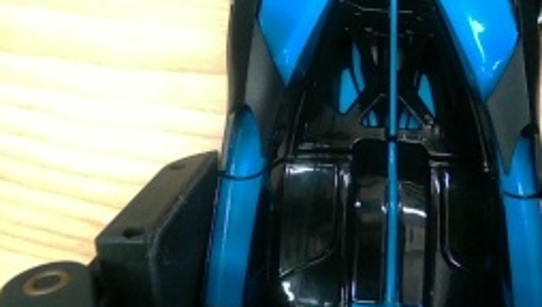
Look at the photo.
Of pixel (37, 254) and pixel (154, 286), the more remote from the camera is pixel (37, 254).
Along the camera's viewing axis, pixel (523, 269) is 0.076 m out.
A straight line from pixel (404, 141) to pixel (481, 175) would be 0.016 m long.
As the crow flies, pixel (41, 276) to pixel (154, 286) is 0.016 m.
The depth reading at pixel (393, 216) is 0.082 m.
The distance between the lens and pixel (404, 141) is 0.085 m.
